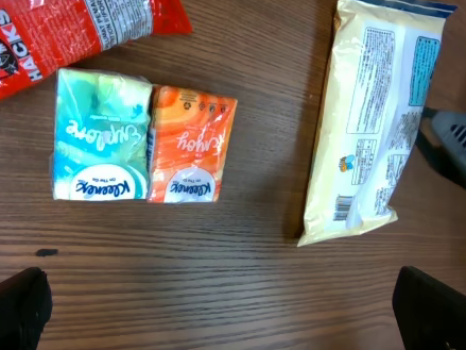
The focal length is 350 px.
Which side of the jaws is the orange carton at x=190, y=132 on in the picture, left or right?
Left
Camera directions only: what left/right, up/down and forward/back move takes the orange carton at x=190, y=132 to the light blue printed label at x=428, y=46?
0.201 m to the right; 0.083 m up; 0.082 m forward
